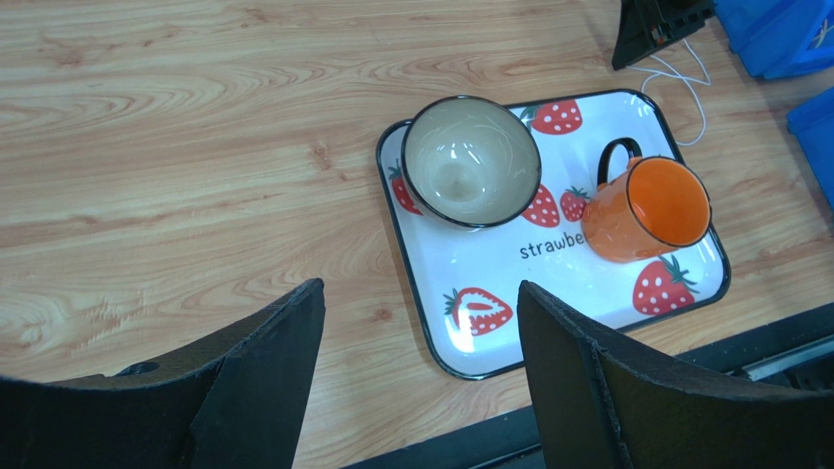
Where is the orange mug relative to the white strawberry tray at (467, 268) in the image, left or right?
right

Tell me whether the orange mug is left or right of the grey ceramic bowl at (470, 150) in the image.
right

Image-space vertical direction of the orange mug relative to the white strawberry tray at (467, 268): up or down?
up

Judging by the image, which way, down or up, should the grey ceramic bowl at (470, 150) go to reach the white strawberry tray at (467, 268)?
down

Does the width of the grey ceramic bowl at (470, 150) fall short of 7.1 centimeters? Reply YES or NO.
NO.

